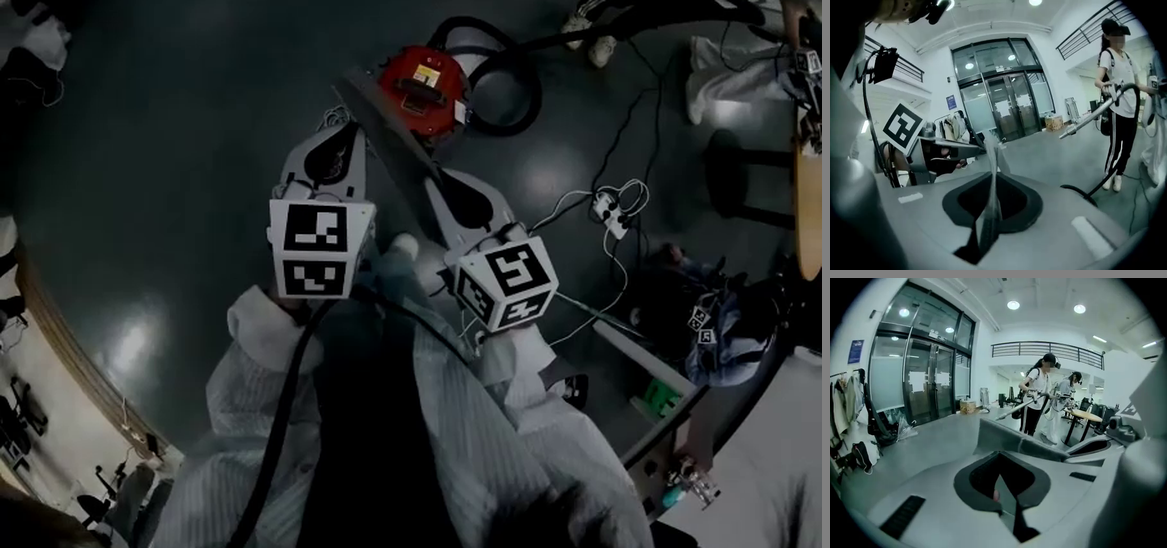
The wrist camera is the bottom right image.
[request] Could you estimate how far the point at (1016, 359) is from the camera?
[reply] 356 cm.
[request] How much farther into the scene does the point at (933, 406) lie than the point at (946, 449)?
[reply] 94 cm.
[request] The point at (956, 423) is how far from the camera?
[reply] 229 cm.
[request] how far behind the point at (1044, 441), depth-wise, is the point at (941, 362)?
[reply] 39 cm.
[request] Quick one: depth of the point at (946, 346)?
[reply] 195 cm.
